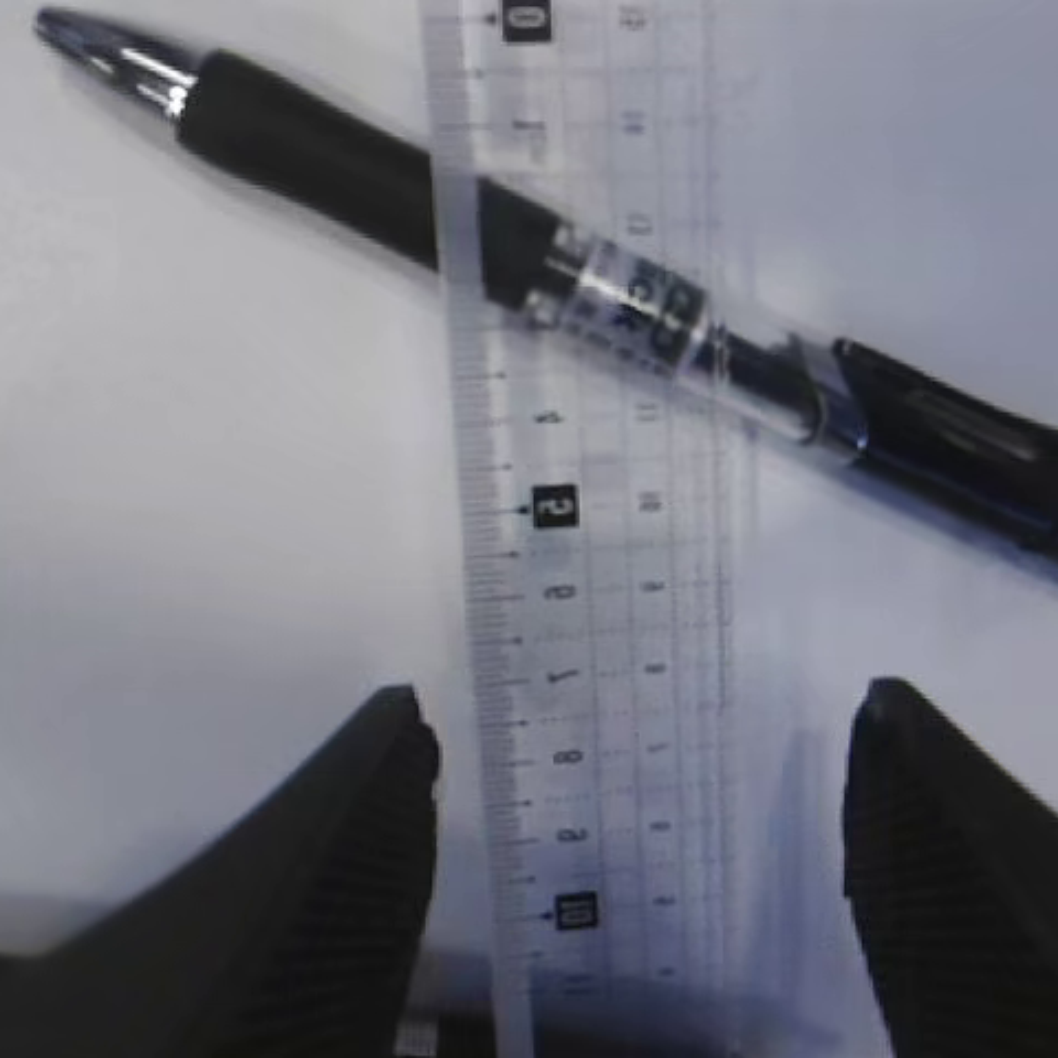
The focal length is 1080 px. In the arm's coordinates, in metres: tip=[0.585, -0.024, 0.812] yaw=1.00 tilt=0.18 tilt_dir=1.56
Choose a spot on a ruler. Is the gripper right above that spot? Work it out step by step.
Ruler: at (600, 508)
Where the gripper would land: (626, 684)
Gap right in the picture ≈ -0.002 m
Gap up in the picture ≈ 0.021 m
Picture right, in the arm's axes = (cos(yaw), sin(yaw)) = (cos(1.00), sin(1.00)) = (0.540, 0.841)
Picture up, in the arm's axes = (-sin(yaw), cos(yaw)) = (-0.841, 0.540)
Move = gap right × picture right + gap up × picture up = -0.002 × (0.540, 0.841) + 0.021 × (-0.841, 0.540) = (-0.019, 0.010) m
Goal = tip + move = (0.585, -0.024) + (-0.019, 0.010) = (0.566, -0.014) m
Distance to move = √((-0.019)² + 0.010²) = 0.021 m
Lined up (within 0.02 m)? 0.021 ≥ 0.02, so no
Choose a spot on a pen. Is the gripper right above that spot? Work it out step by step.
Pen: at (1041, 486)
Where the gripper would land: (626, 684)
Gap right in the picture ≈ 0.053 m
Gap up in the picture ≈ 0.020 m
Picture right, in the arm's axes = (cos(yaw), sin(yaw)) = (cos(1.00), sin(1.00)) = (0.540, 0.841)
Picture up, in the arm's axes = (-sin(yaw), cos(yaw)) = (-0.841, 0.540)
Move = gap right × picture right + gap up × picture up = 0.053 × (0.540, 0.841) + 0.020 × (-0.841, 0.540) = (0.012, 0.055) m
Goal = tip + move = (0.585, -0.024) + (0.012, 0.055) = (0.597, 0.031) m
Distance to move = √(0.012² + 0.055²) = 0.056 m
Lined up (within 0.02 m)? 0.056 ≥ 0.02, so no
